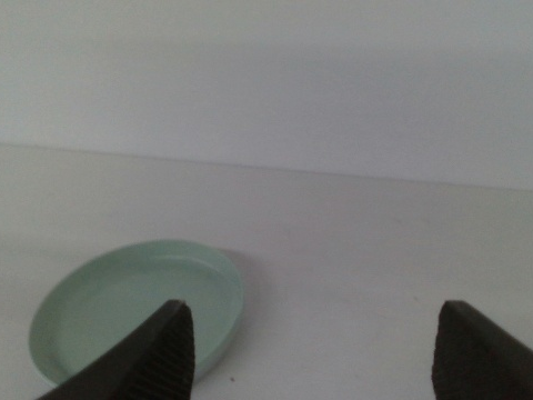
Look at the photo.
Operator: Tell me the distance from the viewpoint to the mint green bowl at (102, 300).
Robot: 0.501 m
Operator: Which way must you shift to be aligned with the mint green bowl: left or right?
Robot: left
